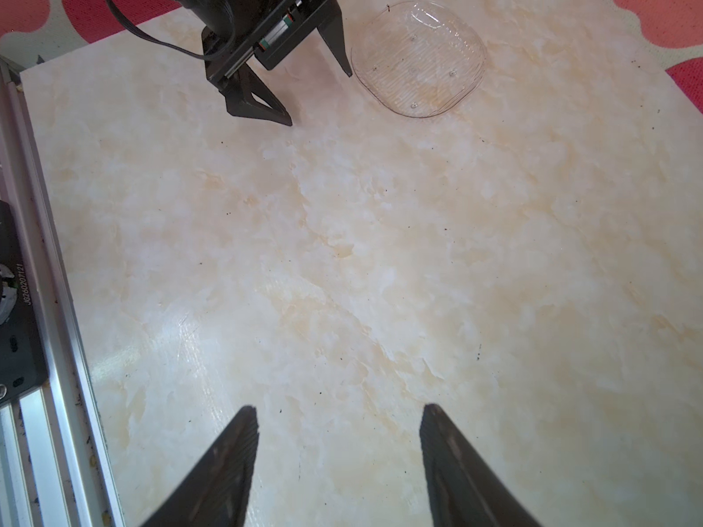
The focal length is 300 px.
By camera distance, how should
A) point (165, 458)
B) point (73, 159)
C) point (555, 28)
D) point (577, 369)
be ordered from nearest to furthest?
point (165, 458) → point (577, 369) → point (73, 159) → point (555, 28)

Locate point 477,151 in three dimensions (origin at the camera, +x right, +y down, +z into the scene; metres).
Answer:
(0.139, -0.117, 0.334)

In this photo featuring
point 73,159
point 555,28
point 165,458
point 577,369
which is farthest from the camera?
point 555,28

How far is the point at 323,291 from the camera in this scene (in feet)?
0.98

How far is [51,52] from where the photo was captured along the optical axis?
382 millimetres

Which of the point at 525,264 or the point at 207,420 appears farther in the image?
the point at 525,264

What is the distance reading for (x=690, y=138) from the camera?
342 millimetres

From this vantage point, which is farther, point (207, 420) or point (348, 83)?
point (348, 83)

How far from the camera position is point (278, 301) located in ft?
0.97

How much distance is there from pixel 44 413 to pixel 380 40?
0.52m

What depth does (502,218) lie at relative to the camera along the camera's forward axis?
31.9 centimetres

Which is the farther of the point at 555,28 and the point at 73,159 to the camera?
the point at 555,28

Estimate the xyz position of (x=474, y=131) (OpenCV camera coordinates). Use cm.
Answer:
(13.9, -14.1, 33.9)

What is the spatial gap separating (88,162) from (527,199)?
0.49 meters

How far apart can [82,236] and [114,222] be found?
36 millimetres

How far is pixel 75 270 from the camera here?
29.7 centimetres

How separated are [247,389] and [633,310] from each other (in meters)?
0.38

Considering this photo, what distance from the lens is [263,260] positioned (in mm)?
304

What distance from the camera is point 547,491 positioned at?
0.885 feet

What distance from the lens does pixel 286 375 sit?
0.929 feet

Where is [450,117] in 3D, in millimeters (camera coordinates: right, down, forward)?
(113, -158, 342)

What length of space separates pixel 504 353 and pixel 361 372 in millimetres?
136

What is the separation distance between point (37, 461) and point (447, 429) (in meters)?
0.38
